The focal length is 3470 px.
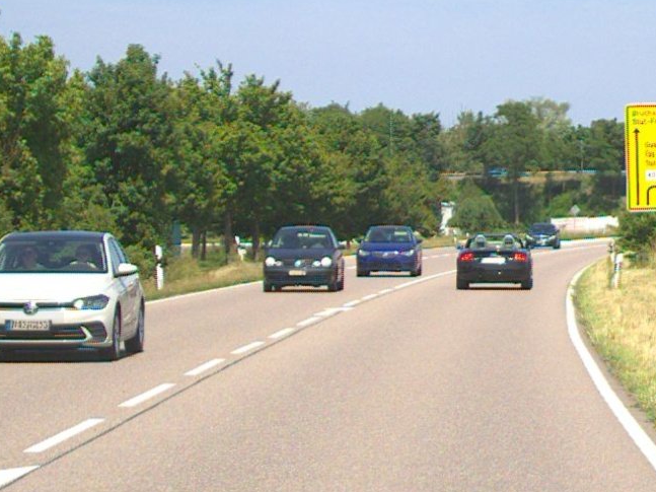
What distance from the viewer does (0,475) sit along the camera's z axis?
2073 cm

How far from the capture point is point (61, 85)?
6909cm

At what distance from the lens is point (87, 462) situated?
862 inches

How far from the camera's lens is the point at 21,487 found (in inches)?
784

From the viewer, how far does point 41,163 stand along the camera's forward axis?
6882 centimetres

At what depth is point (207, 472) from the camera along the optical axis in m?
21.0

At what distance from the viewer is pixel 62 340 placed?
128 feet
